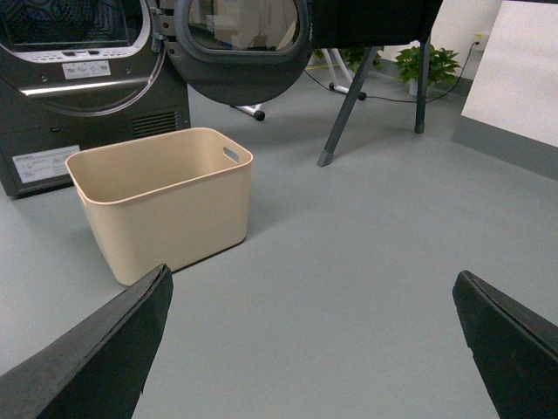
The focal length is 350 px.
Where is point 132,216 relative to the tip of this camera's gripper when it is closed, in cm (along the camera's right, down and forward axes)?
(-29.8, -1.6, 57.8)

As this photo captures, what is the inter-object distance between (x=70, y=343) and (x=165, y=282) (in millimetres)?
30

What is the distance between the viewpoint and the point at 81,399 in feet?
0.204

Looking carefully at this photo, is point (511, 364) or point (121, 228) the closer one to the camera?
point (511, 364)

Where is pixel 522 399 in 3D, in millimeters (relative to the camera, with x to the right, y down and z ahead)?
(53, 40, 75)

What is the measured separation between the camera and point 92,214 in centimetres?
67.6

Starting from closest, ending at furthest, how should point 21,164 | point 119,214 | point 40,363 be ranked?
point 40,363, point 119,214, point 21,164

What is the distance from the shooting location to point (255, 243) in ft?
3.066

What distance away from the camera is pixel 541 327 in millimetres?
75

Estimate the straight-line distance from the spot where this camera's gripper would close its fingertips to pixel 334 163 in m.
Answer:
1.353

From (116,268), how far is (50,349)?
0.762 m

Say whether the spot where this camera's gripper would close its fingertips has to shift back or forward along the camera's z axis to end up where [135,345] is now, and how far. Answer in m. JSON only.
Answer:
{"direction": "back", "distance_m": 0.023}

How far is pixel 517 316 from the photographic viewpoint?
3.07 inches

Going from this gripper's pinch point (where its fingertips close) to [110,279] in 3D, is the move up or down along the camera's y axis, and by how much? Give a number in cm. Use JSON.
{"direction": "down", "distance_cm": 13.1}

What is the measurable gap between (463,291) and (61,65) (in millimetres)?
1221

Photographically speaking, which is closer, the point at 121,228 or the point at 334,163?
the point at 121,228

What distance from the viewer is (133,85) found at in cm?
111.3

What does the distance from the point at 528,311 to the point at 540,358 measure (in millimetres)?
15

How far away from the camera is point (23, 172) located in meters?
1.053

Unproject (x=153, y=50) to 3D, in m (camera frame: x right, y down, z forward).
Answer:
(-0.396, -0.522, 1.097)

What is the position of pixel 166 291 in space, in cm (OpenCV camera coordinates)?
(-3.1, 2.1, 9.5)

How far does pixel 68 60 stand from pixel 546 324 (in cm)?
124.3

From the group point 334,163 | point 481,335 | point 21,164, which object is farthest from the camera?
point 334,163

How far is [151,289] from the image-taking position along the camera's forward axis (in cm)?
8.5

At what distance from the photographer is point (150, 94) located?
1.143m

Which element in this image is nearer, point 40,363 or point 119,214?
point 40,363
